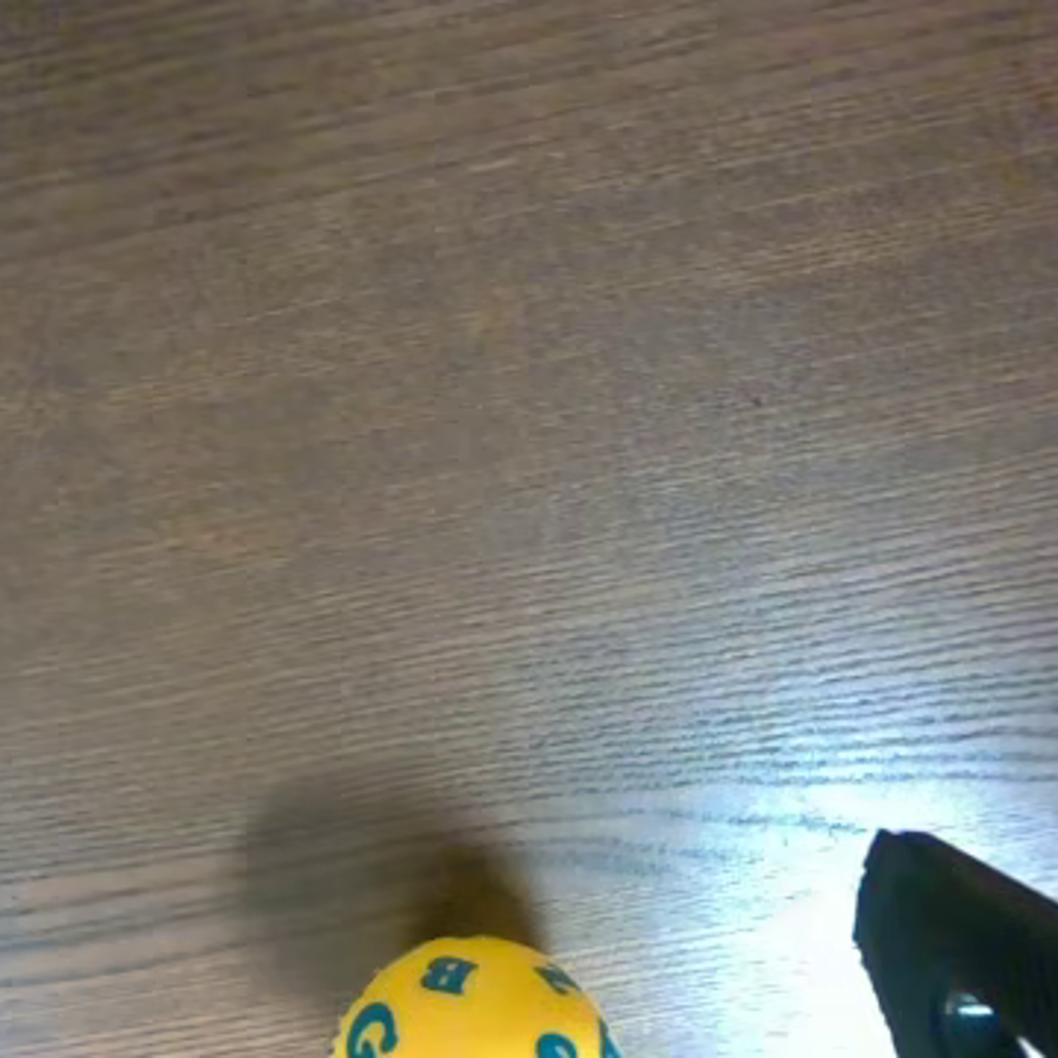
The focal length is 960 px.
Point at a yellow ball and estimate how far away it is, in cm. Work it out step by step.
Position in the image: (471, 1000)
Edges: (360, 997), (586, 997)
Size in pixels = 586 - 360 = 226 px
Physical size ≈ 4.8 cm
Distance = focal length · physical size / size in pixels = 960 · 4.8 / 226 = 20.4 cm
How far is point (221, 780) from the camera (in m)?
0.229
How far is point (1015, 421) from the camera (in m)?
0.215
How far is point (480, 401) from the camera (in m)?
0.213
